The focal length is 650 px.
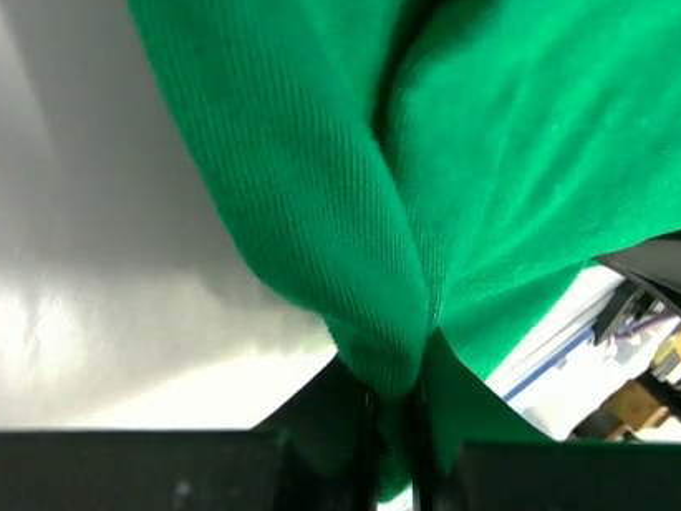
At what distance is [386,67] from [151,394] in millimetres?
77

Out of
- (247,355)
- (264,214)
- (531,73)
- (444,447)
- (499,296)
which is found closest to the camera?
(444,447)

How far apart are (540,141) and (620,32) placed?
0.027m

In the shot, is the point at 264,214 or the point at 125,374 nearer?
the point at 264,214

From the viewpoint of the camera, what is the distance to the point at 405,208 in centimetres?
11.7

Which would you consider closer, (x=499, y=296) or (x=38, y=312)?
(x=38, y=312)

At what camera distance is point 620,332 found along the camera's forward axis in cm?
49.5

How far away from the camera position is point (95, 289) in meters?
0.100

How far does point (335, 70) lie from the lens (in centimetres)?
9.4

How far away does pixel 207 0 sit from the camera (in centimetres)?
7.6

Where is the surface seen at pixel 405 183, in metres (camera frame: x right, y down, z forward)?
(0.012, -0.013, 0.115)

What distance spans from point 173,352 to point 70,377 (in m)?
0.019

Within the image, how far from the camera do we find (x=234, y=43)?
0.081 m

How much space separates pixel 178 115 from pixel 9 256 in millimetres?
28

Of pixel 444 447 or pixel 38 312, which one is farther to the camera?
pixel 38 312

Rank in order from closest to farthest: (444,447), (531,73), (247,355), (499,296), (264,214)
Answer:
(444,447), (264,214), (531,73), (247,355), (499,296)

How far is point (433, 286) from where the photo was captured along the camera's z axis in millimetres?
131

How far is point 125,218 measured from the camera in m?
0.094

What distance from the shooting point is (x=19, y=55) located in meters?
0.069

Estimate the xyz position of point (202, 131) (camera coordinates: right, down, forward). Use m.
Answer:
(-0.018, -0.016, 0.088)

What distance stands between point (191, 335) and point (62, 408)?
0.080 feet

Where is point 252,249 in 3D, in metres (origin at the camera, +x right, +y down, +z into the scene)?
(-0.013, -0.001, 0.099)

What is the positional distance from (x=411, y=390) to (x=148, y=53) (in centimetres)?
6.1
